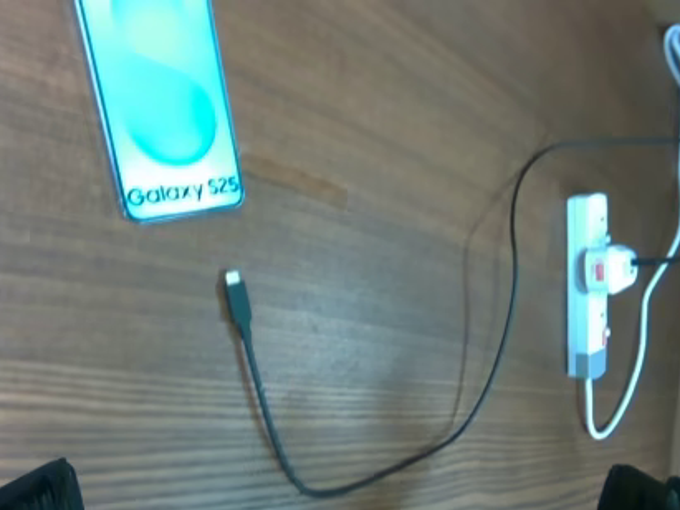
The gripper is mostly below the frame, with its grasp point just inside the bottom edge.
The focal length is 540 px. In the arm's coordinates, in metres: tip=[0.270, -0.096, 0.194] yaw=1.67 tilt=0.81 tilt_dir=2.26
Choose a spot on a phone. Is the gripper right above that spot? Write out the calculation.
Phone: pixel (151, 42)
Going straight down, the gripper lands at: (54, 353)
Gap right in the image ≈ 0.044 m
Gap up in the image ≈ 0.156 m
Image right, in the arm's axes = (cos(yaw), sin(yaw)) = (cos(1.67), sin(1.67)) = (-0.099, 0.995)
Image up, in the arm's axes = (-sin(yaw), cos(yaw)) = (-0.995, -0.099)
Move = gap right × image right + gap up × image up = 0.044 × (-0.099, 0.995) + 0.156 × (-0.995, -0.099) = (-0.160, 0.028) m
New position = tip + move = (0.270, -0.096) + (-0.160, 0.028) = (0.110, -0.068) m
Length of the move = √((-0.160)² + 0.028²) = 0.162 m
Lined up (within 0.02 m)? 0.162 ≥ 0.02, so no
